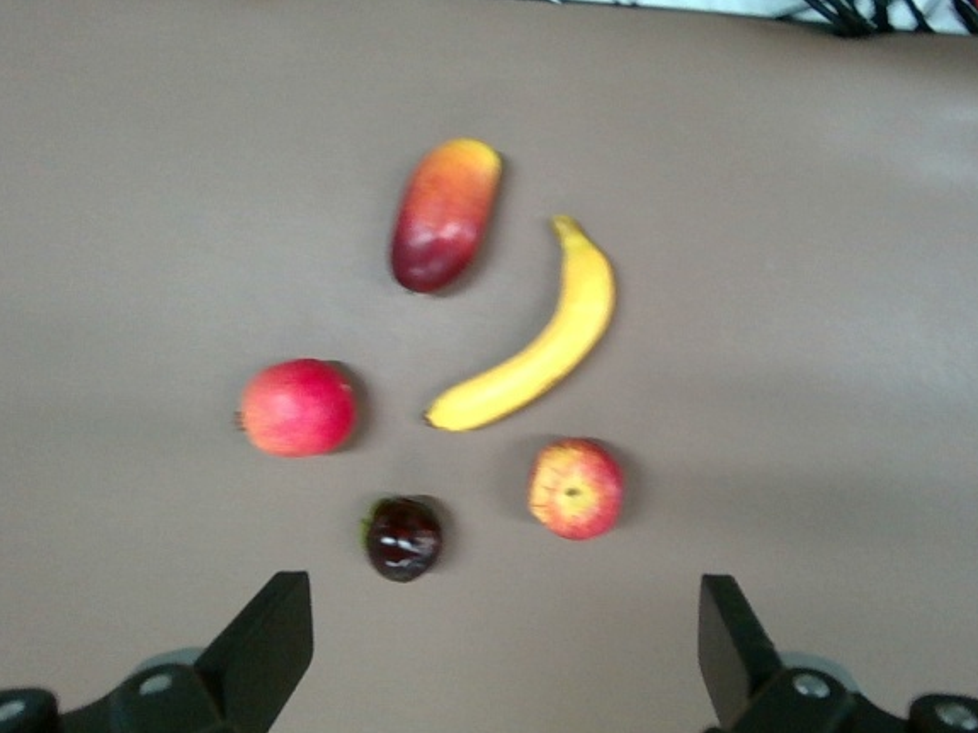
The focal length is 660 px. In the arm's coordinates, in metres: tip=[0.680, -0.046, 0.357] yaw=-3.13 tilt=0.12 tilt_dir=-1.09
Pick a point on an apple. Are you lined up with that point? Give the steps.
Apple: at (577, 480)
Going straight down, the gripper lands at: (556, 453)
Offset right in the image: about 0.014 m
Offset up in the image: about -0.018 m
Image right, in the arm's axes = (cos(yaw), sin(yaw)) = (cos(-3.13), sin(-3.13)) = (-1.000, -0.012)
Image up, in the arm's axes = (-sin(yaw), cos(yaw)) = (0.012, -1.000)
Move = offset right * image right + offset up * image up = 0.014 * (-1.000, -0.012) + (-0.018) * (0.012, -1.000) = (-0.014, 0.018) m
Goal = tip + move = (0.680, -0.046) + (-0.014, 0.018) = (0.666, -0.028) m
Distance to move = sqrt((-0.014)^2 + 0.018^2) = 0.023 m
Lined up (within 0.02 m)? 0.023 >= 0.02, so no
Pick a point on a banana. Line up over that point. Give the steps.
Banana: at (512, 385)
Going straight down, the gripper lands at: (556, 453)
Offset right in the image: about -0.032 m
Offset up in the image: about 0.048 m
Image right, in the arm's axes = (cos(yaw), sin(yaw)) = (cos(-3.13), sin(-3.13)) = (-1.000, -0.012)
Image up, in the arm's axes = (-sin(yaw), cos(yaw)) = (0.012, -1.000)
Move = offset right * image right + offset up * image up = -0.032 * (-1.000, -0.012) + 0.048 * (0.012, -1.000) = (0.033, -0.048) m
Goal = tip + move = (0.680, -0.046) + (0.033, -0.048) = (0.713, -0.094) m
Distance to move = sqrt(0.033^2 + (-0.048)^2) = 0.058 m
Already lined up (within 0.02 m)? 0.058 >= 0.02, so no
